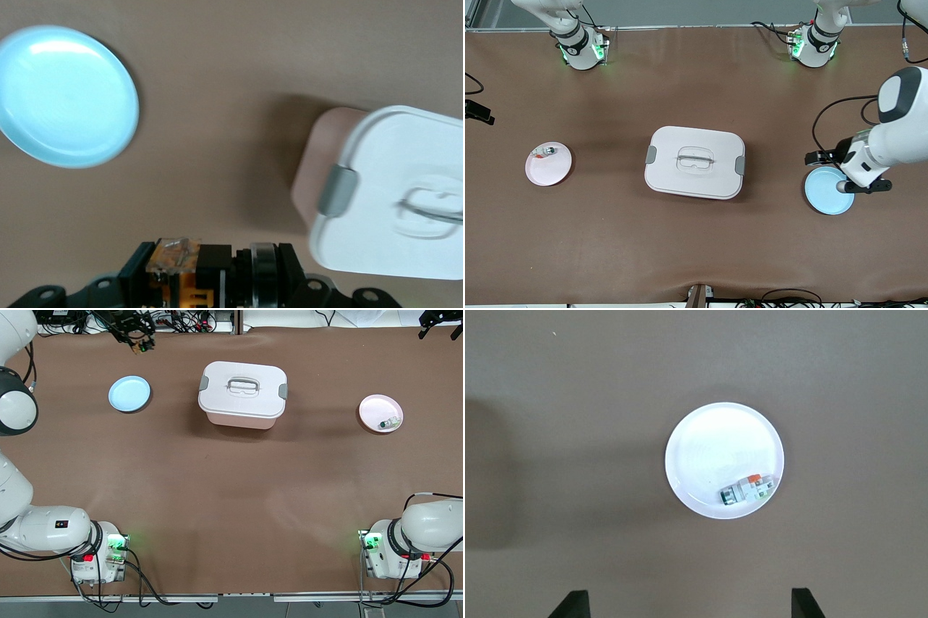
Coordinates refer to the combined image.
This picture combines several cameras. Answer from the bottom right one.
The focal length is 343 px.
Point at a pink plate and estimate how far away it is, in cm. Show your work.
Location: (711, 457)
Endpoints: (671, 487), (777, 434)
Size in the image = sqrt((777 - 671)**2 + (487 - 434)**2) = 119 px
Physical size ~ 18.3 cm
Distance from the camera = focal length * physical size / size in the image = 343 * 18.3 / 119 = 52.7 cm
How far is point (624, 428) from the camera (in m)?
0.534
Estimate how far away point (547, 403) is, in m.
0.526
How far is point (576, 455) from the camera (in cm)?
54.3
